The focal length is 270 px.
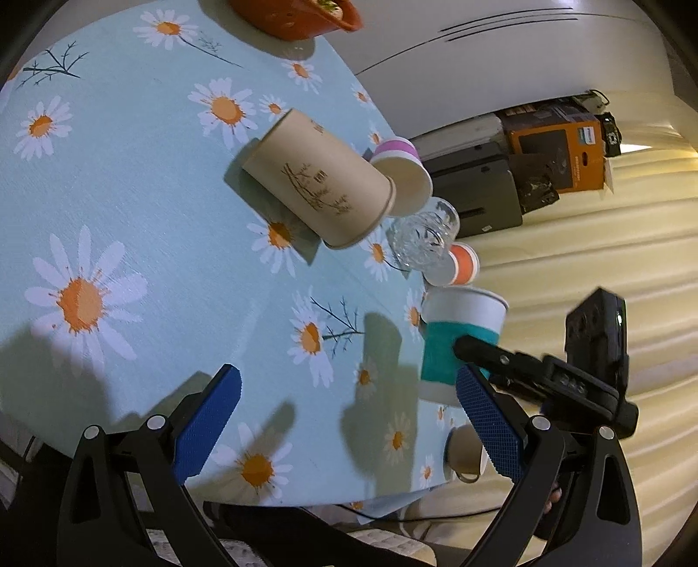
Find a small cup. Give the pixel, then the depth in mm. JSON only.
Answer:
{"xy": [465, 449], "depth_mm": 368}

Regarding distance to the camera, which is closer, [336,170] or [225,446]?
[225,446]

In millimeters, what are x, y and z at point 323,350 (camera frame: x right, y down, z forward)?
(-20, 44, 198)

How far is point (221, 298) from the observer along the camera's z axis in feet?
0.450

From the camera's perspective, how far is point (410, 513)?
2.435 feet

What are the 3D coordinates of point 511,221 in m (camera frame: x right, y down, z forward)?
(0.795, -0.348, 1.127)

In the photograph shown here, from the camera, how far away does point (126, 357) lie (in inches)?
3.49

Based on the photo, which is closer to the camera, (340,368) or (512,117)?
(340,368)

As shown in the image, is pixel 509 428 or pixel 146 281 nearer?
pixel 509 428

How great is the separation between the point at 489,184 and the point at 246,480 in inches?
49.54

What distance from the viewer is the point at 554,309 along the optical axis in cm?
87.7

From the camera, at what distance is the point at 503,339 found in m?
0.972

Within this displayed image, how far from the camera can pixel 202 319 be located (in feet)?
0.413

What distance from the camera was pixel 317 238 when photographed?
0.211m

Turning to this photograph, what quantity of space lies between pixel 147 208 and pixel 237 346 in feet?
0.299

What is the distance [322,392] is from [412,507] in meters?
0.959

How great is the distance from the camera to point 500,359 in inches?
6.20

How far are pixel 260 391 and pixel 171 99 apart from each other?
0.639 feet
